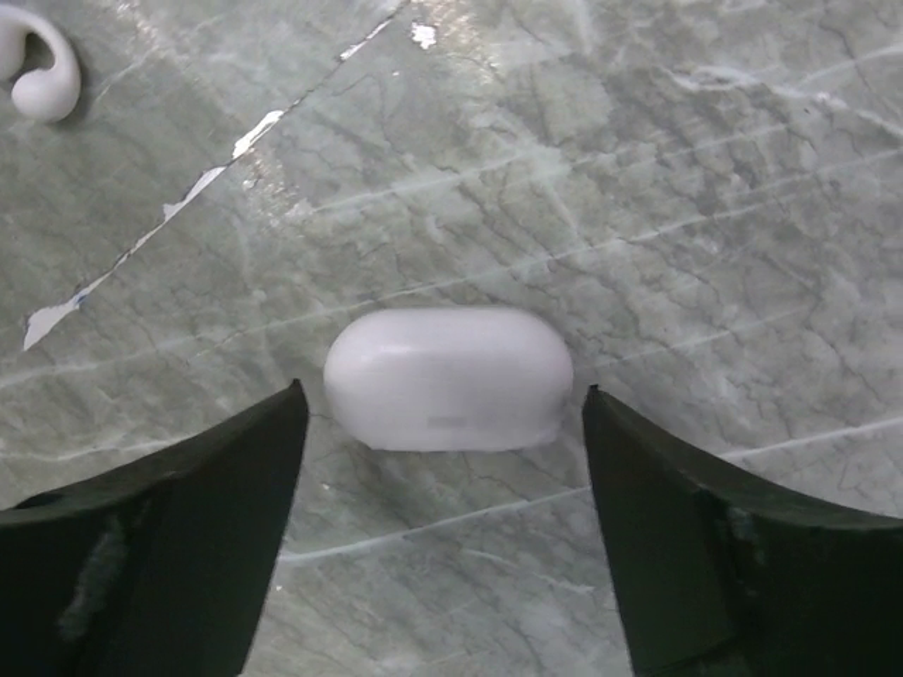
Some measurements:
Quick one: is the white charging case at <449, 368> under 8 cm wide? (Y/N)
Y.

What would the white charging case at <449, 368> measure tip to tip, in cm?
7 cm.

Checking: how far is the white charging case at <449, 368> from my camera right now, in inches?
6 in.

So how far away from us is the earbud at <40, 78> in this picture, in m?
0.14 m.

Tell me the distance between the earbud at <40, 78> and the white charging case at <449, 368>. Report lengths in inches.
5 in.

